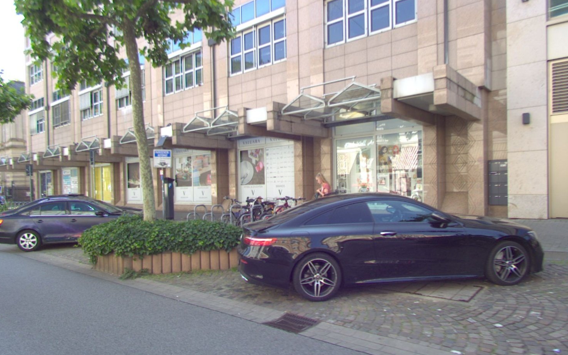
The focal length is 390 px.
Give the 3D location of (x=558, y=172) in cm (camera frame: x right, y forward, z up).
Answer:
(742, 1057, 13)

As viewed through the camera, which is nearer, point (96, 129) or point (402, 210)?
point (402, 210)

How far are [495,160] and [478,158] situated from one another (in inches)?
21.0

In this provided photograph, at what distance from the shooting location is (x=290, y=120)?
13269 millimetres

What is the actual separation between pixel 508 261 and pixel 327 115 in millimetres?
8590

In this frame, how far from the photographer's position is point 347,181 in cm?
1523

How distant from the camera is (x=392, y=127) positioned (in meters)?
14.2

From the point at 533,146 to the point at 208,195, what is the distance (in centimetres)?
1427

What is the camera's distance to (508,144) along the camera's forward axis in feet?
38.3

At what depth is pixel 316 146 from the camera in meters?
16.3

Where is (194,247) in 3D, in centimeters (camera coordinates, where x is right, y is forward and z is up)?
(-173, 738, -131)

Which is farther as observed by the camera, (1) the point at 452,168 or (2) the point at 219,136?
(2) the point at 219,136

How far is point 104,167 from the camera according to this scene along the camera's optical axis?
27465 millimetres

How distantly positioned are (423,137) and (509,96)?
2.64 m

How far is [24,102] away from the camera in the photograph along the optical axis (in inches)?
661

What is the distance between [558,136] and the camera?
1060 cm

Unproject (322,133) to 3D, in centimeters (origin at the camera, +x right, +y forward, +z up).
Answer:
(143, 1468, 161)

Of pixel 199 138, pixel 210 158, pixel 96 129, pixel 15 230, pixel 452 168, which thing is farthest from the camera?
pixel 96 129

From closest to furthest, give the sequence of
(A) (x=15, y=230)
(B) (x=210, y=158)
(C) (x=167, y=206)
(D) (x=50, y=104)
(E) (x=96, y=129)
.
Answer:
(A) (x=15, y=230) < (B) (x=210, y=158) < (C) (x=167, y=206) < (E) (x=96, y=129) < (D) (x=50, y=104)

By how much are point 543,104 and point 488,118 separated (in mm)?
1529

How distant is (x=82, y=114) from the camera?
2870cm

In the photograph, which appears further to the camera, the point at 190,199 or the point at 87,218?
the point at 190,199

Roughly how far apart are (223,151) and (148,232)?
12.4 m
